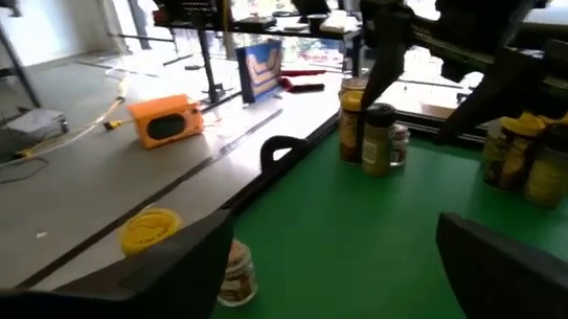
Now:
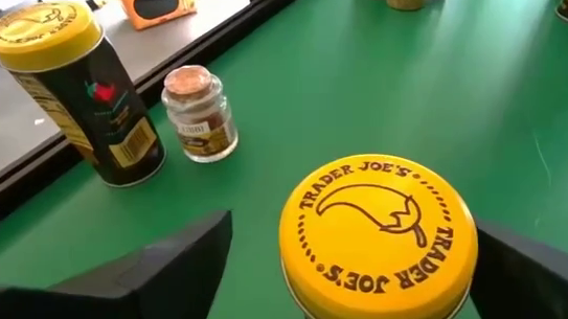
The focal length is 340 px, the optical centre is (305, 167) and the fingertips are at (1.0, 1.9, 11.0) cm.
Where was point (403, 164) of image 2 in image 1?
out of view
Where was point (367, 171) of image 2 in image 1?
out of view
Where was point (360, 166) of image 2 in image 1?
out of view
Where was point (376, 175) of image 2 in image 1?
out of view
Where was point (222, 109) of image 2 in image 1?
[249, 269]
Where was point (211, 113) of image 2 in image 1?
[242, 272]
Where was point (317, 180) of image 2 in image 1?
out of view
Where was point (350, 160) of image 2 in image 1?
out of view
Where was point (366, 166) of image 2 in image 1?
out of view
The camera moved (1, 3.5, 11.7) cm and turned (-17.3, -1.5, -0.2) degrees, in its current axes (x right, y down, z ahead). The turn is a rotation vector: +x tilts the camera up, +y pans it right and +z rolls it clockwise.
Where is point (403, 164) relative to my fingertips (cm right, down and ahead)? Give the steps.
Match in image 1: out of view, so can't triangulate
Depth ≈ 9.5 cm
Right of the camera = (x - centre x) * depth / focal length = (403 - 305) * 9.5 / 340 = 2.7 cm
Down from the camera = (y - centre y) * depth / focal length = (164 - 167) * 9.5 / 340 = -0.1 cm
From the fingertips = (right, down, depth) - fingertips = (2.7, -0.1, 9.5) - (1.0, 1.9, 11.0) = (1.7, -2.0, -1.5) cm
Between the fingers? no
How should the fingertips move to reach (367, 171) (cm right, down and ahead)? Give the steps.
Match in image 1: out of view, so can't triangulate
Depth ≈ 9.5 cm
Right of the camera = (x - centre x) * depth / focal length = (367 - 305) * 9.5 / 340 = 1.7 cm
Down from the camera = (y - centre y) * depth / focal length = (171 - 167) * 9.5 / 340 = 0.1 cm
From the fingertips = (right, down, depth) - fingertips = (1.7, 0.1, 9.5) - (1.0, 1.9, 11.0) = (0.7, -1.8, -1.5) cm
Between the fingers? no
